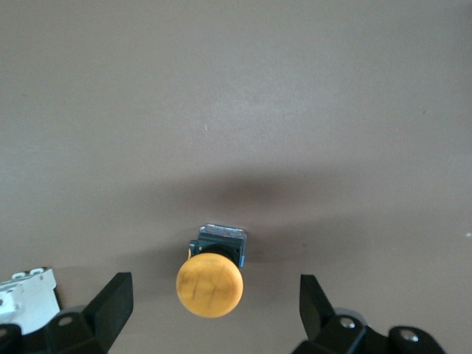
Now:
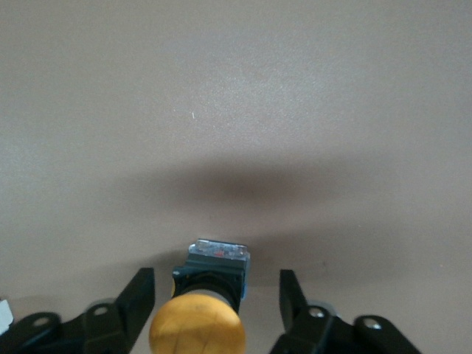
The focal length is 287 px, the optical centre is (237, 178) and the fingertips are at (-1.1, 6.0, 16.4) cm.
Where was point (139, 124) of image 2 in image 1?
[163, 133]
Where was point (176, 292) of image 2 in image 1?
[193, 256]
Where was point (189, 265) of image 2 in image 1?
[201, 239]
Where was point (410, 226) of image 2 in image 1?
[370, 219]
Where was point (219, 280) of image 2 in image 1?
[224, 250]
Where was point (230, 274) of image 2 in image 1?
[232, 247]
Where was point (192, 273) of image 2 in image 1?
[204, 245]
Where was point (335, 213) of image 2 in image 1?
[315, 208]
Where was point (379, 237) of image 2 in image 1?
[347, 227]
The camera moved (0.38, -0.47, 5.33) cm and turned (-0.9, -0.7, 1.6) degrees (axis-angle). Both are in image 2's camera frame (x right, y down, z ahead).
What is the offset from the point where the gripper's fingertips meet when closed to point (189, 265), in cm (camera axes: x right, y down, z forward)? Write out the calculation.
Same point in image 1: (201, 239)
Lens distortion: small
With the camera's turn undone = (201, 239) rotated by (0.9, 0.7, -1.6) degrees = (206, 235)
Disparity in y = 235 − 265 = -30 px
Pixels from centre = 235 − 178 = 57 px
Depth = (focal length × move down − pixels from centre × move ahead) ÷ disparity = (287 × (-0.47) − 57 × 5.33) ÷ (-30) = (-134.89 − 303.81) ÷ (-30) = -438.7 ÷ (-30) = 14.6 cm
Right of the camera = (x − centre x) × depth ÷ focal length = (189 − 237) × 14.6 ÷ 287 = -2.4 cm
Down from the camera = (y − centre y) × depth ÷ focal length = (265 − 178) × 14.6 ÷ 287 = 4.4 cm
Offset = (right, down, depth) − fingertips = (-2.4, 4.4, 14.6) − (-1.1, 6.0, 16.4) = (-1.3, -1.6, -1.8) cm
Between the fingers? maybe
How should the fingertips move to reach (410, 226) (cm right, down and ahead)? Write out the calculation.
Same point in image 1: (370, 219)
Lens distortion: small
With the camera's turn undone = (370, 219) rotated by (0.9, 0.7, -1.6) degrees = (375, 211)
Disparity in x = 375 − 410 = -35 px
Pixels from centre = 375 − 237 = 138 px
Depth = (focal length × move right − pixels from centre × move ahead) ÷ disparity = (287 × 0.38 − 138 × 5.33) ÷ (-35) = (109.06 − 735.54) ÷ (-35) = -626.48 ÷ (-35) = 17.9 cm
Right of the camera ≈ 10.9 cm
Down from the camera ≈ 3.1 cm
Offset = (right, down, depth) − fingertips = (10.9, 3.1, 17.9) − (-1.1, 6.0, 16.4) = (12.0, -2.9, 1.5) cm
Between the fingers? no
